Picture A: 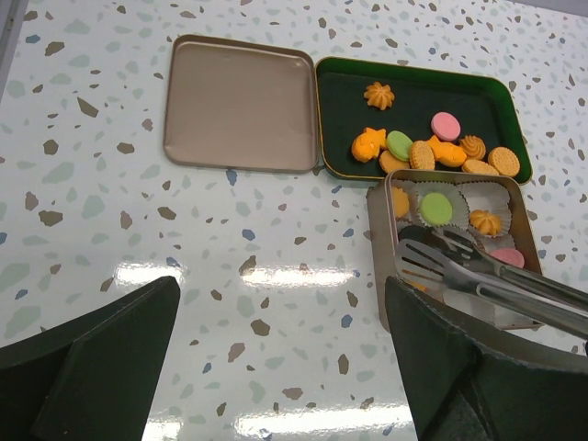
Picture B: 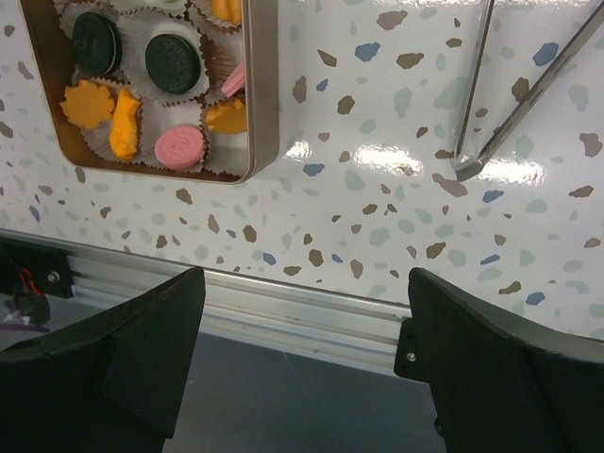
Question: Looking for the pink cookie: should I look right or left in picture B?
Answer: Left

